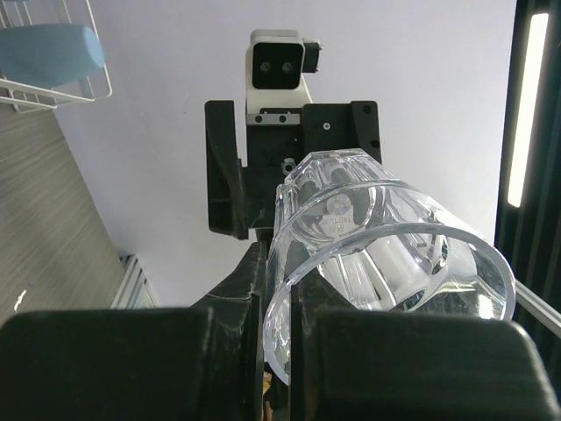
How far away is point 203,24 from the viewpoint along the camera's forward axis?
629 millimetres

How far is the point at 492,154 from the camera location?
0.831 metres

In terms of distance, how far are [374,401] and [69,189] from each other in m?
0.679

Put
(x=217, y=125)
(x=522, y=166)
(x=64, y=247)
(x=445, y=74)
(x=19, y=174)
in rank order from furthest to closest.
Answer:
1. (x=522, y=166)
2. (x=445, y=74)
3. (x=64, y=247)
4. (x=19, y=174)
5. (x=217, y=125)

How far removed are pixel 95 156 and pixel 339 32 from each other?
0.547 meters

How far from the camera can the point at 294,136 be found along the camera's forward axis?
0.295 metres

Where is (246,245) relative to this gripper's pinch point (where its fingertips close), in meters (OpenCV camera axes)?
(-0.081, 0.064, 0.695)

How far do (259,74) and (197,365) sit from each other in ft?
0.929

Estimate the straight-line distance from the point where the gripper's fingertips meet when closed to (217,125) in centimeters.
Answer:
13.9

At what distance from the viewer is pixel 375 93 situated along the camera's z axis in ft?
2.361

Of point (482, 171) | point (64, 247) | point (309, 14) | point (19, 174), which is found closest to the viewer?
point (19, 174)

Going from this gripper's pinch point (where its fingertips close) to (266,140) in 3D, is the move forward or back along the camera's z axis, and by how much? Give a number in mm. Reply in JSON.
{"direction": "forward", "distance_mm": 142}

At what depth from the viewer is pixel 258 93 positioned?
29.4 centimetres

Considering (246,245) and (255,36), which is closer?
(255,36)

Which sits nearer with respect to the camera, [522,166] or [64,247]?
[64,247]

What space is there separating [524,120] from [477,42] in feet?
4.545

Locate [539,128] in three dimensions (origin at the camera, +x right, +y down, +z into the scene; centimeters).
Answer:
(135.7, -43.8, 177.8)

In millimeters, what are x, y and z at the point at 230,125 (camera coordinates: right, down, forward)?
(-37, -64, 255)

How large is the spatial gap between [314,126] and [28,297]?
1.392 ft

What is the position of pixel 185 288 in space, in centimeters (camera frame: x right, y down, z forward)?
(-24.4, 19.6, 87.4)

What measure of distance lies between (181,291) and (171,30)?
0.595 m

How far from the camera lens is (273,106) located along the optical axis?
0.292 metres

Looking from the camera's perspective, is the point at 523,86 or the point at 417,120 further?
the point at 523,86

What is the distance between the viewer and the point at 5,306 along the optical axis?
39.8cm

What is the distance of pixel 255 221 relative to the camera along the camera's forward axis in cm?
27.6

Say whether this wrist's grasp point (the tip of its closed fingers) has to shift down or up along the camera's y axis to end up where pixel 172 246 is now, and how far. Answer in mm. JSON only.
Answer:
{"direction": "down", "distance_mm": 64}

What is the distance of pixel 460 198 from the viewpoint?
0.872 m
